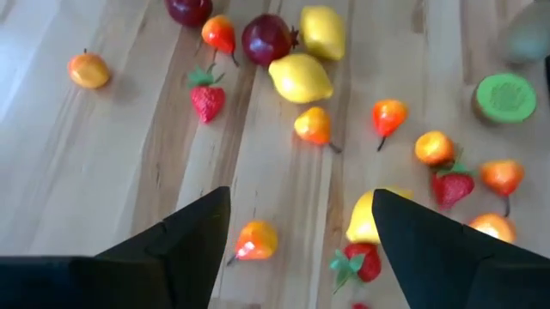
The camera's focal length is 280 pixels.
Verify: point <64, 180> has smaller depth from the camera than point <363, 45>. (yes/no)
Answer: yes
Please tell me whether point <207, 251> or point <28, 97> is farther from the camera.
Answer: point <28, 97>
How far away does point <33, 37> sit from the point where this was shot, in cm? Digits only.
Answer: 28.2
Does point <405, 135> or point <111, 218> sit farther from the camera?
Answer: point <405, 135>
What is the distance between point <363, 45> and point <111, 218>, measured point to point, in cm? Digits only.
Answer: 30.2
In the actual world, point <405, 135> is how far from point <28, 97>, in cm? Digits only.
Answer: 36.6
